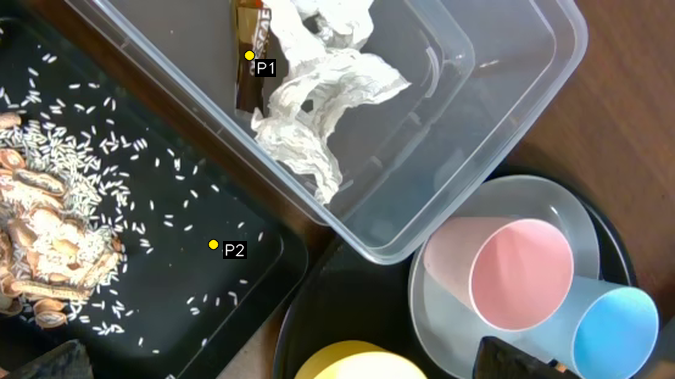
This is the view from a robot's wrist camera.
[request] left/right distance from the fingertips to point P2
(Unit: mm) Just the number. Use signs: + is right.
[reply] -56
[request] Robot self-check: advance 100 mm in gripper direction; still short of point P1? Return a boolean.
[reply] true
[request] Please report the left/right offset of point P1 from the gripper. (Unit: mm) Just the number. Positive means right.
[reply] -24
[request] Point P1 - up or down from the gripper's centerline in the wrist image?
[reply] up
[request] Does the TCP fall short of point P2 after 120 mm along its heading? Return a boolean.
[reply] true
